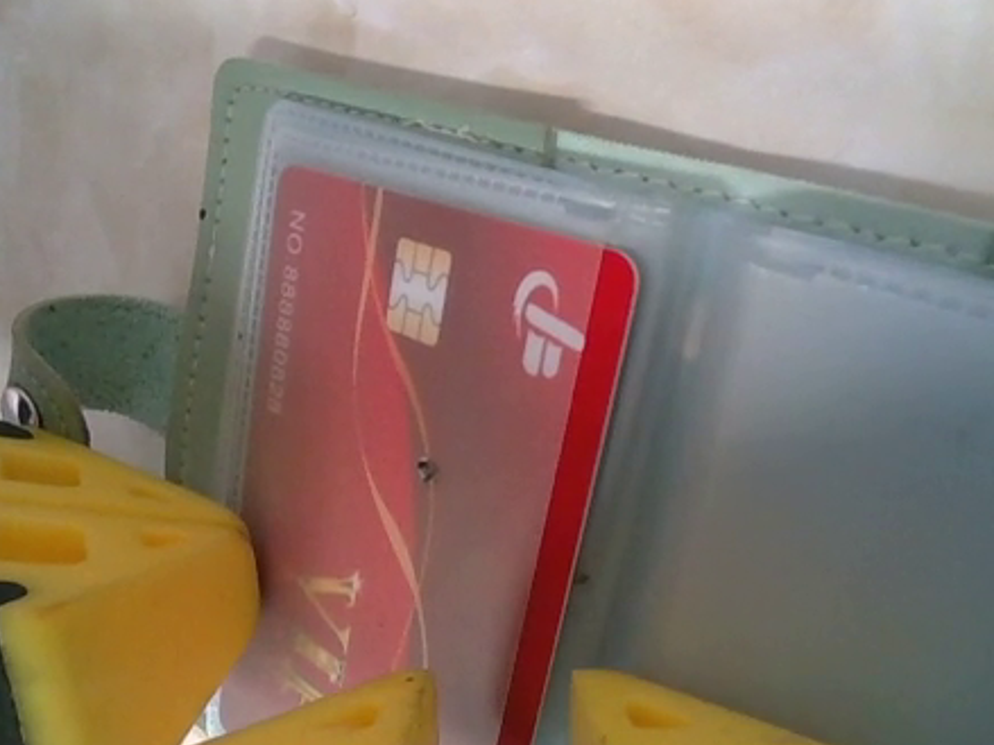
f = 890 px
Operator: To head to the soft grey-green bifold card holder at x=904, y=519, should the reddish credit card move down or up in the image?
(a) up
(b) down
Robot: b
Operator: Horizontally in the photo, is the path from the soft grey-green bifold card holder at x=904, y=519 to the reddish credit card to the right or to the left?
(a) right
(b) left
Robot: b
